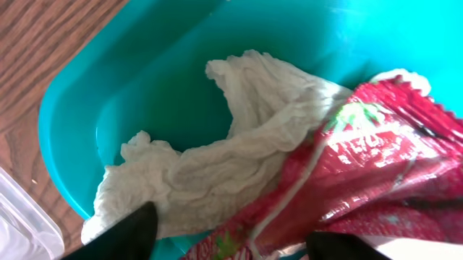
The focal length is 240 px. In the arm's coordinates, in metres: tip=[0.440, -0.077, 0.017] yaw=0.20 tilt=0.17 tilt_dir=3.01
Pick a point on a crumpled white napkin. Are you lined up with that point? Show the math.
Crumpled white napkin: pixel (218, 159)
Where the gripper would land: (230, 213)
Gap right in the picture ≈ -0.005 m
Gap up in the picture ≈ 0.025 m
Picture right, in the arm's axes = (cos(yaw), sin(yaw)) = (cos(0.20), sin(0.20)) = (0.980, 0.199)
Picture up, in the arm's axes = (-sin(yaw), cos(yaw)) = (-0.199, 0.980)
Move = gap right × picture right + gap up × picture up = -0.005 × (0.980, 0.199) + 0.025 × (-0.199, 0.980) = (-0.010, 0.024) m
Target = tip + move = (0.440, -0.077) + (-0.010, 0.024) = (0.430, -0.053) m
Distance to move = √((-0.010)² + 0.024²) = 0.026 m
Lined up (within 0.02 m)? 0.026 ≥ 0.02, so no
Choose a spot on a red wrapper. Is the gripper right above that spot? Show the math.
Red wrapper: pixel (376, 159)
Where the gripper would land: (230, 213)
Gap right in the picture ≈ 0.044 m
Gap up in the picture ≈ 0.034 m
Picture right, in the arm's axes = (cos(yaw), sin(yaw)) = (cos(0.20), sin(0.20)) = (0.980, 0.199)
Picture up, in the arm's axes = (-sin(yaw), cos(yaw)) = (-0.199, 0.980)
Move = gap right × picture right + gap up × picture up = 0.044 × (0.980, 0.199) + 0.034 × (-0.199, 0.980) = (0.036, 0.042) m
Target = tip + move = (0.440, -0.077) + (0.036, 0.042) = (0.476, -0.035) m
Distance to move = √(0.036² + 0.042²) = 0.055 m
Lined up (within 0.02 m)? 0.055 ≥ 0.02, so no
